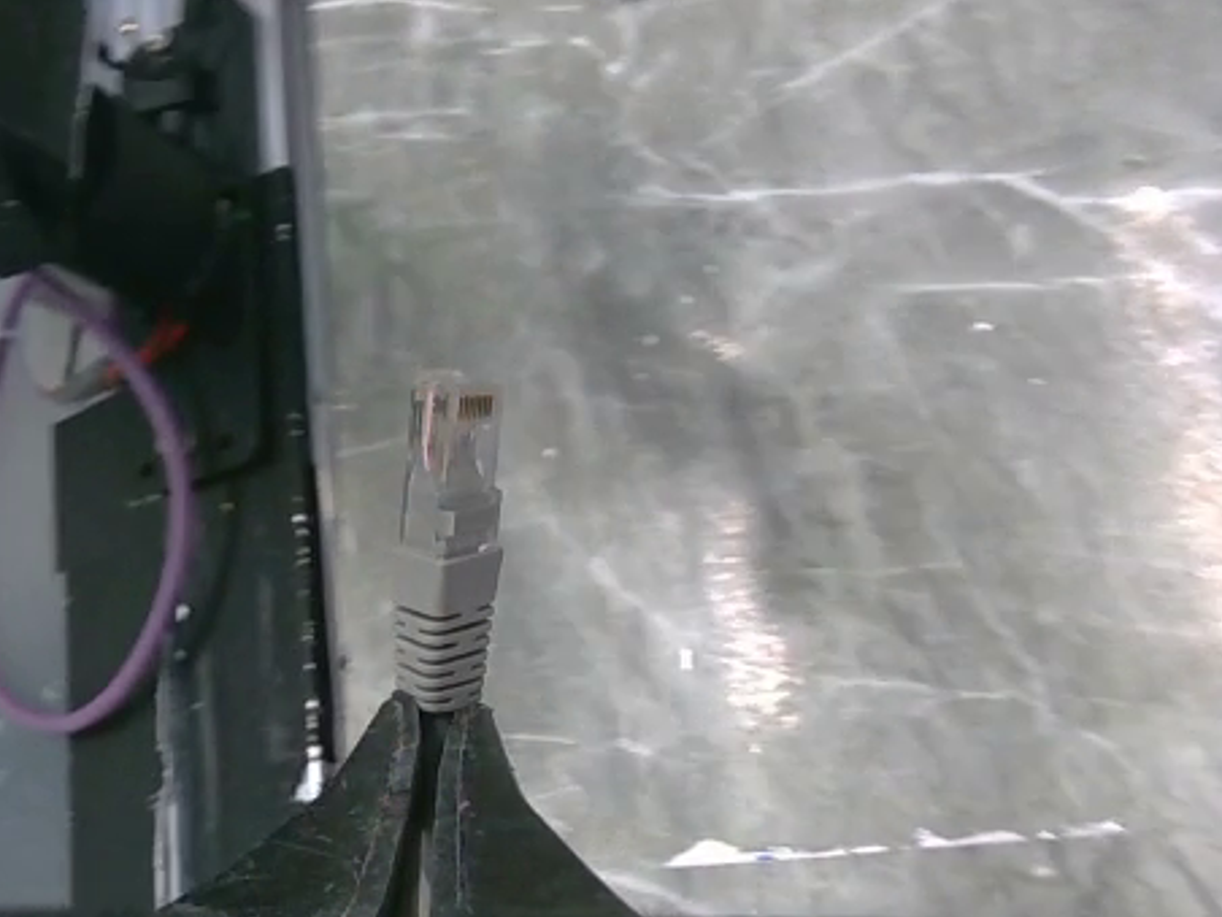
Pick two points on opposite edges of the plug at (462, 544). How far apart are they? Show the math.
Actual span ~ 1.3 cm
Edge pixels: (401, 539), (498, 548)
Apparent span = sqrt((498 - 401)**2 + (548 - 539)**2) = 97 px
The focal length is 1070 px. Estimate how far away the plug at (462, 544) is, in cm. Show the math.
Distance from the camera = focal length * actual span / apparent span = 1070 * 1.3 / 97 = 14.3 cm
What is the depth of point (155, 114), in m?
0.432
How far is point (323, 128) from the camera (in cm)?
39.8
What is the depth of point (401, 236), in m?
0.369
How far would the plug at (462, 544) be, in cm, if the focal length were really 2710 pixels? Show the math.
Distance from the camera = focal length * actual span / apparent span = 2710 * 1.3 / 97 = 36.3 cm
